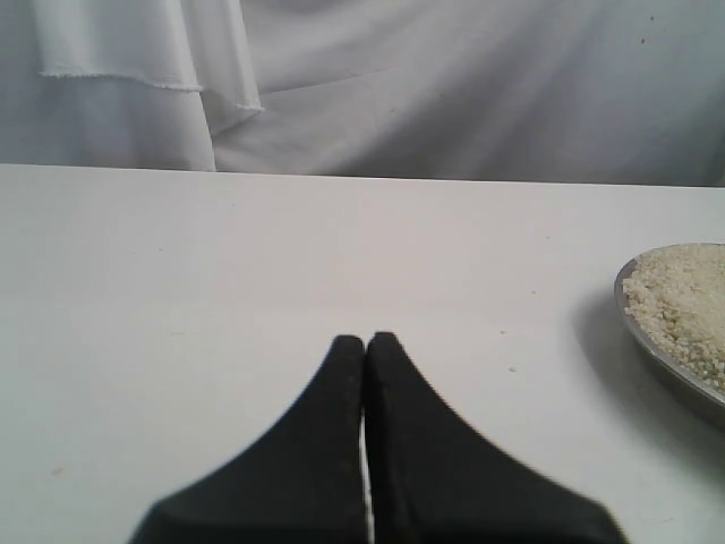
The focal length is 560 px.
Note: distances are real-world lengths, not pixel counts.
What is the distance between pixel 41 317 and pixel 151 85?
1.235 ft

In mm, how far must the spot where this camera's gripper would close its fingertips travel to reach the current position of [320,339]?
302

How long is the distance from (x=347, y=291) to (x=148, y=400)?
0.176m

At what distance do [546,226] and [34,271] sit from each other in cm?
48.8

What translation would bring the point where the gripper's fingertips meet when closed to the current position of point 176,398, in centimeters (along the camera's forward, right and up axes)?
(24.7, -12.2, -6.7)

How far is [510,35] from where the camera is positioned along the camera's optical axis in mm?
819

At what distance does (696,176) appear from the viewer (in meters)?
0.937

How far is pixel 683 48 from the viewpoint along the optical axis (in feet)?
2.706

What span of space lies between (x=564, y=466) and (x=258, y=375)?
20.1cm

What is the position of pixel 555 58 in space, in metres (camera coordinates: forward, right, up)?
(0.841, 0.292, 0.282)

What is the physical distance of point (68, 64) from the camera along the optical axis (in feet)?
2.292

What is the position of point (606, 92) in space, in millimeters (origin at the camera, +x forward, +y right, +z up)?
(865, 378, 237)

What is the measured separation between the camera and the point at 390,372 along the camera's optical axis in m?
0.102

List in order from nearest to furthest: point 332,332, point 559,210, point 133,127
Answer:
point 332,332 < point 559,210 < point 133,127

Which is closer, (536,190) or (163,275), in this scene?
(163,275)

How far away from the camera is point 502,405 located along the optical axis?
363 mm

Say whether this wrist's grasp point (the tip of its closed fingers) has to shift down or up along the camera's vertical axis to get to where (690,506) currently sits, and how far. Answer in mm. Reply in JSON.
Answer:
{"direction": "down", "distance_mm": 108}

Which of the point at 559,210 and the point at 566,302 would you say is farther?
the point at 559,210

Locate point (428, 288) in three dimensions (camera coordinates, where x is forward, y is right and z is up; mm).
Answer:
(478, 59, -36)

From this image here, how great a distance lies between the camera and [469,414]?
14.28 inches

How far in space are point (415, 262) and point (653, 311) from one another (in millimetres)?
199

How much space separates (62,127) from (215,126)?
0.661 ft

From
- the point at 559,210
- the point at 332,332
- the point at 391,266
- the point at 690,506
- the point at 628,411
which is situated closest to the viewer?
the point at 690,506

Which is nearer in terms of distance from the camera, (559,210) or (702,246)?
(702,246)

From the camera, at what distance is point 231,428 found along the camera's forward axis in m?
0.346

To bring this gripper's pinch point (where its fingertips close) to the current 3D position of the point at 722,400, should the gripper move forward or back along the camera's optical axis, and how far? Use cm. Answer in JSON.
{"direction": "forward", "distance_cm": 18.9}

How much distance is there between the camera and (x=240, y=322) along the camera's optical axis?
434 mm
